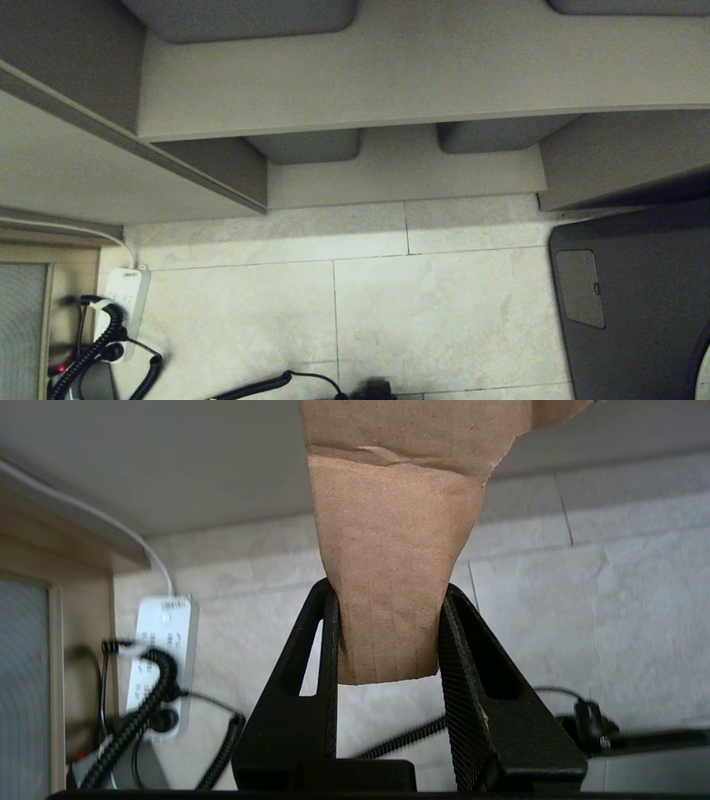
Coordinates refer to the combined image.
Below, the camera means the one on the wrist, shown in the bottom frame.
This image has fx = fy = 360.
What is the distance between the camera and the pale tiled floor at column 582, row 594 (inches)? Digits only.
25.5
Is distance camera to the spot at column 270, row 478 smaller than 9 inches?
nope
How much deeper does the spot at column 197, row 720 sit in the image than the spot at column 105, row 531 (inches)? Digits only.
3.2
I'm wondering how far the pale tiled floor at column 582, row 594 is from the spot at column 615, row 613. Answer in inches. Digits only.
2.5
What depth would a depth sensor at the camera report for the spot at column 201, row 601 (inches)? Digits only.
25.4
The spot at column 113, row 526 vs the spot at column 578, row 496, which is nearer the lens?
spot at column 113, row 526
Tell me the distance from the viewpoint to the spot at column 615, row 613. Answer in inches. Digits only.
25.3
Determine the distance from the spot at column 578, row 496 to the spot at column 105, row 531. Answer in inches. Digits only.
31.8
